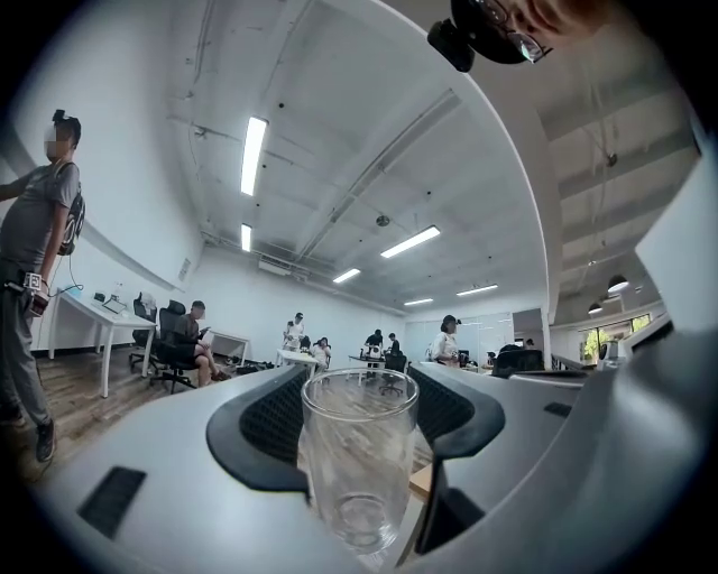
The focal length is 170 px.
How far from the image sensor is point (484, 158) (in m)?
1.78

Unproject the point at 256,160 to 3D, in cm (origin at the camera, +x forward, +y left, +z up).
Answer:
(152.0, 114.1, 138.9)

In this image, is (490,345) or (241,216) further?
(490,345)

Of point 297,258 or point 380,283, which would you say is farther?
point 380,283

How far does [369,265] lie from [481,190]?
3.68m

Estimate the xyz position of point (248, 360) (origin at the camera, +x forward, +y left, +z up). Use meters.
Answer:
(4.048, 3.032, -2.200)

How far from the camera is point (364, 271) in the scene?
5.92m

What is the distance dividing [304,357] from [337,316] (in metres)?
3.05

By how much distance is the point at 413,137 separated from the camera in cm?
163.8

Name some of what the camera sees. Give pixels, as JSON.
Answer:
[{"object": "clear glass cup", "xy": [360, 450]}]

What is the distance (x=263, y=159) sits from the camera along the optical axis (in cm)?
206.5

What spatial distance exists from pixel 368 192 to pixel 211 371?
12.089 ft

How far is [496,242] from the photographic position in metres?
3.37

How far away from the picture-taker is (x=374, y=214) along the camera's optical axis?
3.30 m

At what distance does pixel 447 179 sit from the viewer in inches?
90.08

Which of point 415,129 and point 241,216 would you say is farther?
point 241,216

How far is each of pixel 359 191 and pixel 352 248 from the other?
208.3cm

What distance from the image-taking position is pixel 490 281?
187.97 inches
